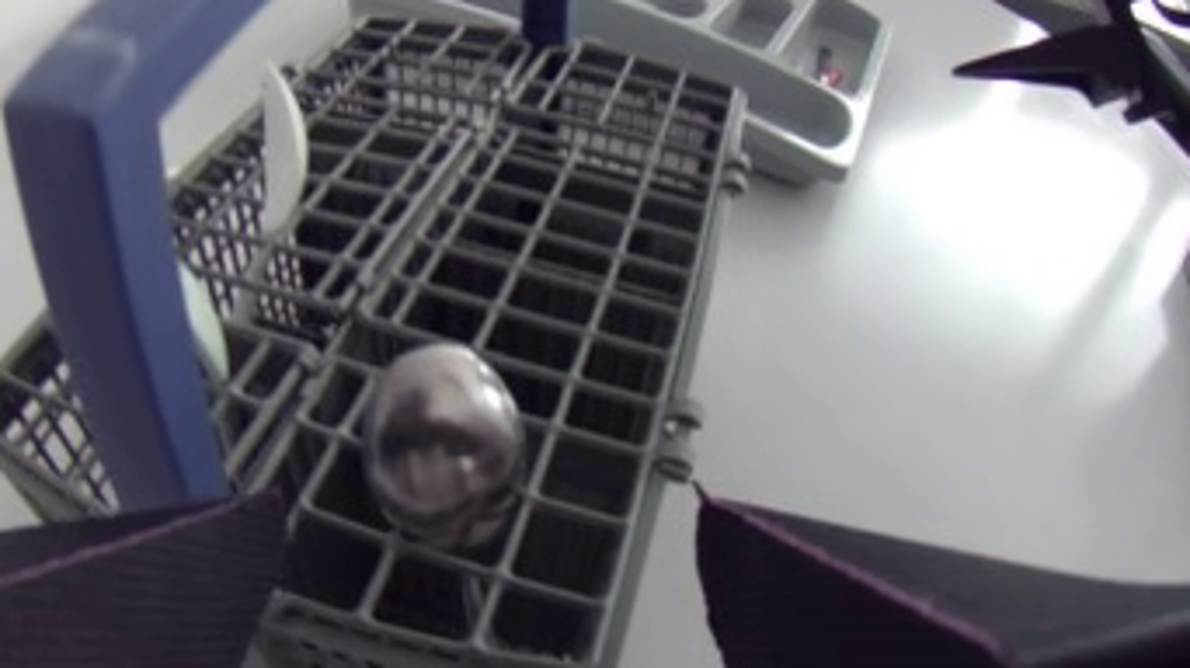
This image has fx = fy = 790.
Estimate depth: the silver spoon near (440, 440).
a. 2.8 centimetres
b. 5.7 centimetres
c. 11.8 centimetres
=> c.
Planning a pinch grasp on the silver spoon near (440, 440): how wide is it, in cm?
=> 2.5 centimetres
